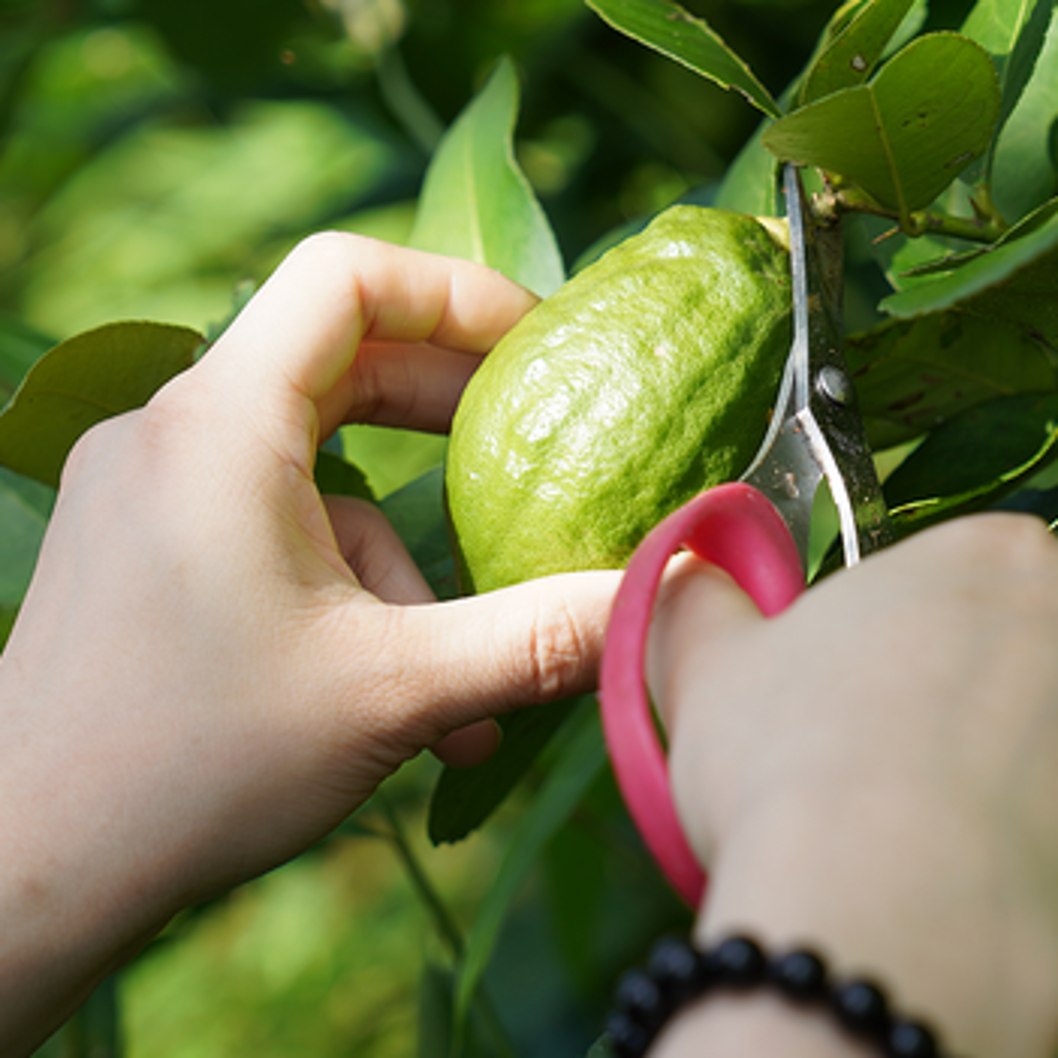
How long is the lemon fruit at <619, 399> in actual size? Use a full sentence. The object referred to as the lemon fruit at <619, 399> is roughly 8.6 cm long.
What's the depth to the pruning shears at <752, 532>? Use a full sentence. Looking through the camera, the pruning shears at <752, 532> is about 39.9 cm away.
